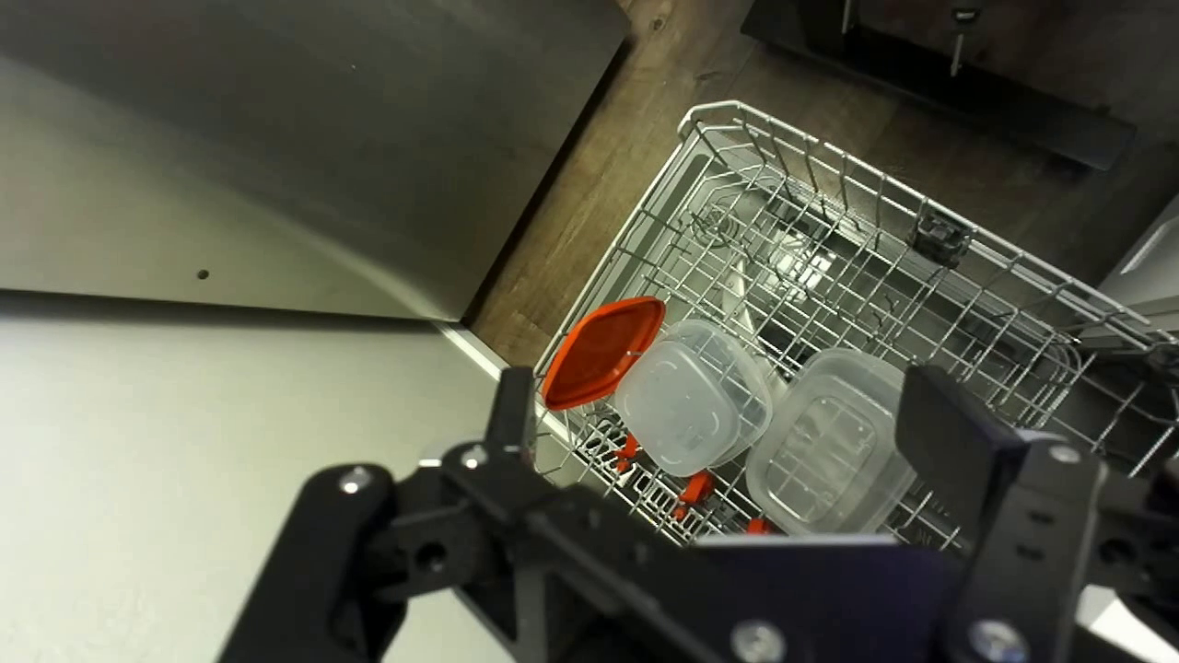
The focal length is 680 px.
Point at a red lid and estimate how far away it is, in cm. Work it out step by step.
Position in the image: (615, 332)
Edge pixels: (552, 409), (644, 297)
Span in the image = √((644 - 552)² + (409 - 297)²) = 145 px
Actual span ≈ 17.4 cm
Distance from the camera = focal length · actual span / span in the image = 680 · 17.4 / 145 = 81.6 cm
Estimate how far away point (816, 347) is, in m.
0.787
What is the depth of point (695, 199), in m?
1.183
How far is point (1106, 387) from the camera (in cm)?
68.9
